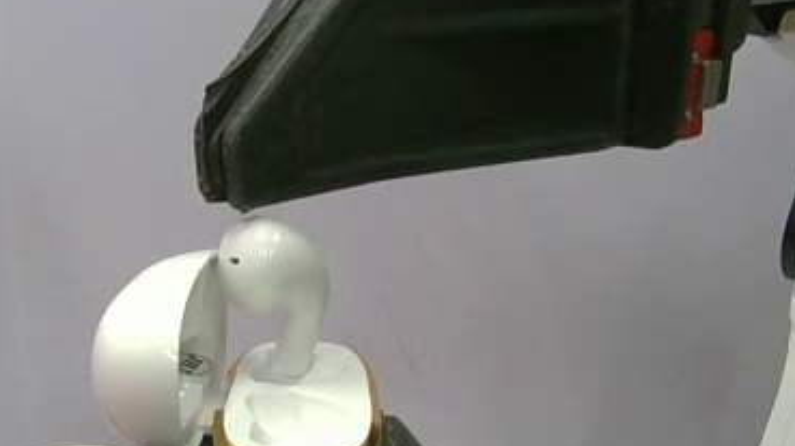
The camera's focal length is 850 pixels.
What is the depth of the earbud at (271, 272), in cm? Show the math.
Real size ≈ 2.1 cm
Opposite edges: (243, 223), (316, 348)
Size in the image = √((316 - 243)² + (348 - 223)²) = 145 px
Distance from the camera = focal length · real size / size in the image = 850 · 2.1 / 145 = 12.3 cm
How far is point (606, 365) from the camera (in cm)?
72.3
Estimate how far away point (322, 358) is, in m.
0.126
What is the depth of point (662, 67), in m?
0.152
